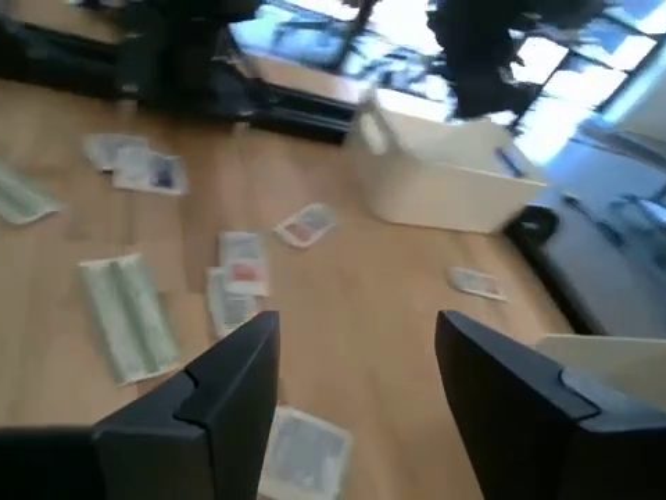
The image puts pixel (x=519, y=86) at a depth of thirty-two centimetres.
When pixel (x=568, y=377) and pixel (x=161, y=127) are compared by distance to the camera, the closer is pixel (x=568, y=377).
In this photo, of pixel (x=390, y=250) and pixel (x=638, y=160), the one closer to the camera is pixel (x=390, y=250).
In terms of distance to the camera, between pixel (x=496, y=142) and pixel (x=439, y=249) the larger belongs to pixel (x=496, y=142).
